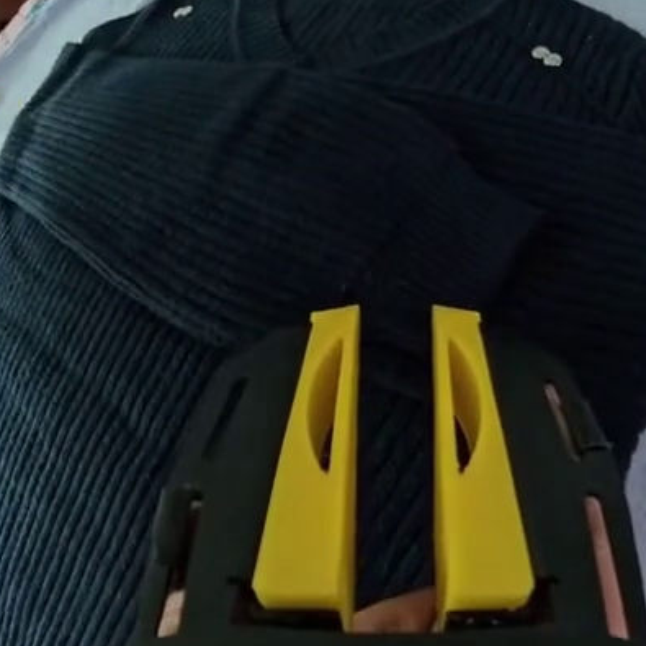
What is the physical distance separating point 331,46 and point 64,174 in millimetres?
236

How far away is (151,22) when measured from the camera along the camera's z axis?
1.328 ft

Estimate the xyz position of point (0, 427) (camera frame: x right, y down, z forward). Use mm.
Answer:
(-254, 78, 305)

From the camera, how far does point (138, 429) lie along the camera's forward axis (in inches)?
10.19

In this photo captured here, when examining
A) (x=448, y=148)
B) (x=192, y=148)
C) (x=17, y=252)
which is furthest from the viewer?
(x=17, y=252)

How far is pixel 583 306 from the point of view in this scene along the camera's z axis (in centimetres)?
18.4

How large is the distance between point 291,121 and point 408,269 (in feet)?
0.405

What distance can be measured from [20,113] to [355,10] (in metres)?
0.364

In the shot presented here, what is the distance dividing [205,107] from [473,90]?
0.599ft

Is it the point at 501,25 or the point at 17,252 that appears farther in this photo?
the point at 17,252

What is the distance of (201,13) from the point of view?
0.381 metres

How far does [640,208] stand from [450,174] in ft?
0.332

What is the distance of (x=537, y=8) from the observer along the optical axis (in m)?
0.256

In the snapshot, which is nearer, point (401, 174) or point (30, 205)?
point (401, 174)

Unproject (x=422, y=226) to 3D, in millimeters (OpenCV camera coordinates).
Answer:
(50, -49, 223)

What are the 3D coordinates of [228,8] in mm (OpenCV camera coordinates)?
(-98, -290, 367)

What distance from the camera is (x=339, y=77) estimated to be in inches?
10.95

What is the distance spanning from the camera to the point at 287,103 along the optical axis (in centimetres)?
27.1

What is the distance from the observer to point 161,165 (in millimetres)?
298

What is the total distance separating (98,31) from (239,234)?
38.8 centimetres

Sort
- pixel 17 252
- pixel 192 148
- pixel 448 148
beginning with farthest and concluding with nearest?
pixel 17 252 > pixel 192 148 > pixel 448 148

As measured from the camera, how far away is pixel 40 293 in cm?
32.7
